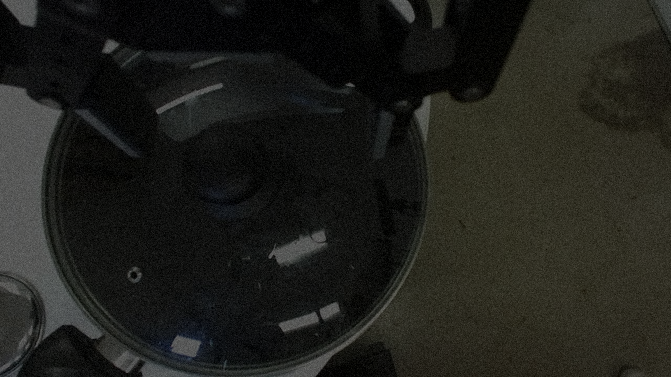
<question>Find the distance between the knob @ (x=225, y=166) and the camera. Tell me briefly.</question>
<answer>The depth is 7.9 in.</answer>
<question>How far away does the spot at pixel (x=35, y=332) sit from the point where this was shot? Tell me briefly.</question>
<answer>I'd say 12.9 in.</answer>
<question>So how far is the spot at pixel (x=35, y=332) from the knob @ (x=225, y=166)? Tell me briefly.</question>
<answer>I get 10.6 in.</answer>
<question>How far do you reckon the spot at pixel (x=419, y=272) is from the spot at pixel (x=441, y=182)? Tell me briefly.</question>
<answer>Around 10.7 in, point to point.</answer>
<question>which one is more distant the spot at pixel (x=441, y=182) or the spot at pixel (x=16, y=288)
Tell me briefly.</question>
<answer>The spot at pixel (x=441, y=182) is the more distant one.</answer>
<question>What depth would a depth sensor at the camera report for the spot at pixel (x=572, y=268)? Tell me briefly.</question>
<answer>44.0 in, roughly.</answer>
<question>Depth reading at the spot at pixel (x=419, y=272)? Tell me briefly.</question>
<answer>43.0 in or so.</answer>
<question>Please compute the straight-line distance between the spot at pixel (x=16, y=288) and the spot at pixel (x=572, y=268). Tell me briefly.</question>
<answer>That's roughly 49.4 in.</answer>
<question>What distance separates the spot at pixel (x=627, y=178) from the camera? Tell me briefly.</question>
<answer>I'd say 46.3 in.</answer>
